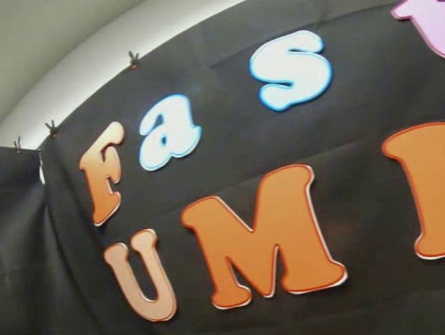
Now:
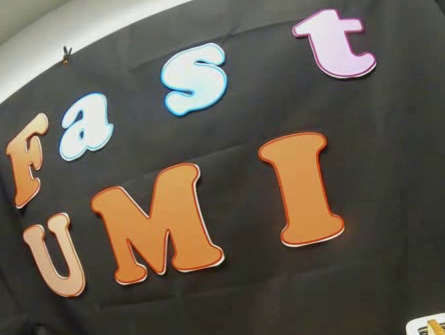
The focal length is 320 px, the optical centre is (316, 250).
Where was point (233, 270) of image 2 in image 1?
[356, 290]
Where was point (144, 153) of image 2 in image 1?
[241, 156]
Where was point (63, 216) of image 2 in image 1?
[148, 233]
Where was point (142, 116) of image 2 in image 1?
[233, 115]
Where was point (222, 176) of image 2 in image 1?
[340, 178]
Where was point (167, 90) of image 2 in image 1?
[260, 83]
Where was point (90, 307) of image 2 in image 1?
[181, 333]
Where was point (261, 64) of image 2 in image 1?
[367, 49]
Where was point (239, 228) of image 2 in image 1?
[362, 240]
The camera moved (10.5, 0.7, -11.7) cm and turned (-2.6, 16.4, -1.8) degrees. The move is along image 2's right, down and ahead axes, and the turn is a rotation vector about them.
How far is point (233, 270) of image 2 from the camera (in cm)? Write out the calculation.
Same point in image 1: (356, 290)
Lens distortion: too large to triangulate
Depth by eye ≈ 79.8 cm
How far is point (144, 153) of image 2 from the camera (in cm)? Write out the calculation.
Same point in image 1: (241, 156)
Lens distortion: too large to triangulate
Depth by eye ≈ 73.4 cm
